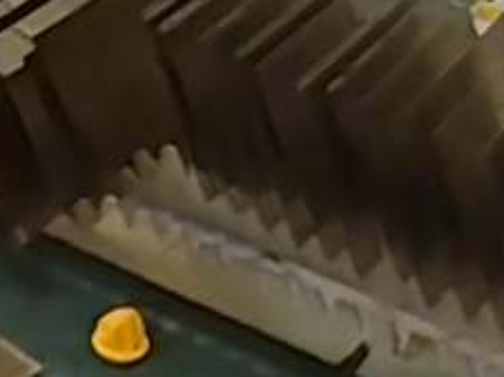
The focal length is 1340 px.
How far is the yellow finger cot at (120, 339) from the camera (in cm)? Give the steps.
Opposite edges: (89, 339), (150, 339)
Physical span ≈ 2.3 cm
Span in pixels = 150 − 89 = 61 px
Depth = focal length × physical span ÷ span in pixels = 1340 × 2.3 ÷ 61 = 50.5 cm
